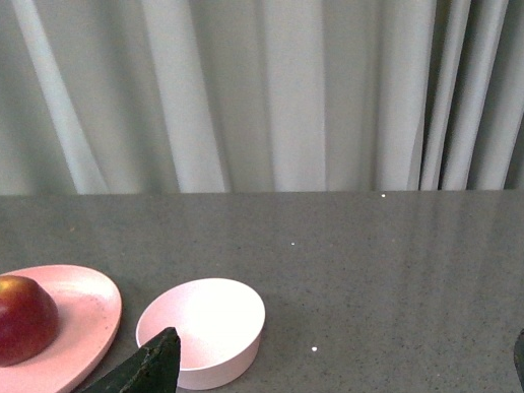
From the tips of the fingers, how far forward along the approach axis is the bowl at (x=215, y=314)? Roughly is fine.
Approx. 11 inches.
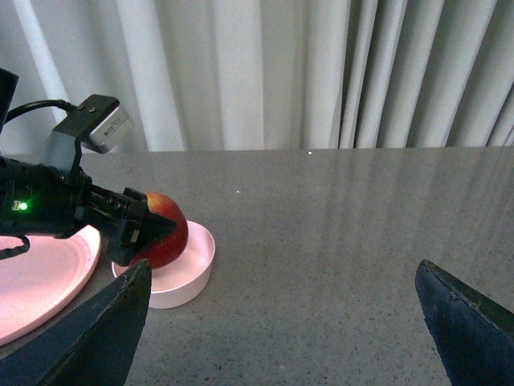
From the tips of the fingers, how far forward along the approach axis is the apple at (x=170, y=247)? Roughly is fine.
Approx. 8 inches.
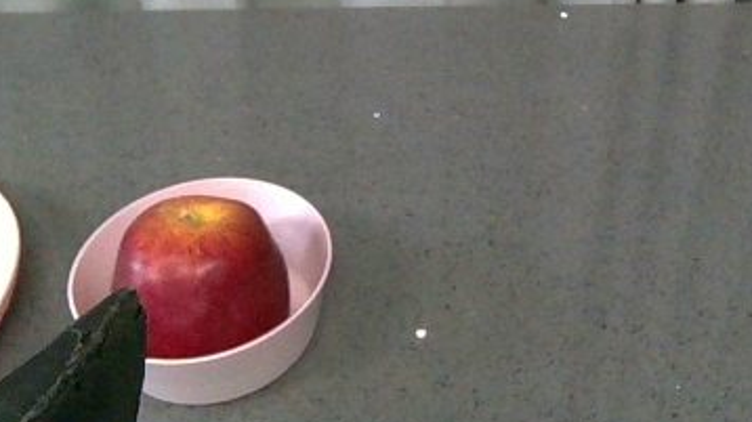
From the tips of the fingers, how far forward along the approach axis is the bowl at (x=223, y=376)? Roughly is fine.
Approx. 7 inches.
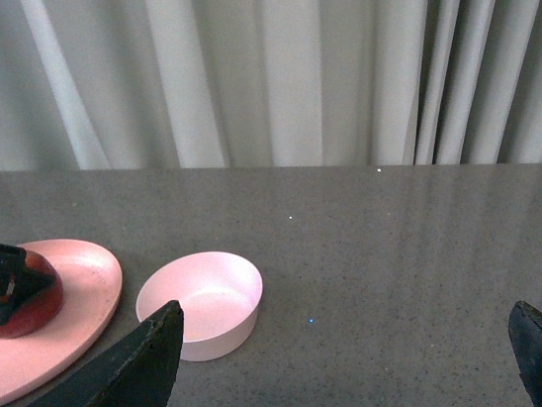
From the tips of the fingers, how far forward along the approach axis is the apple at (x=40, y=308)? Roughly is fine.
Approx. 9 inches.
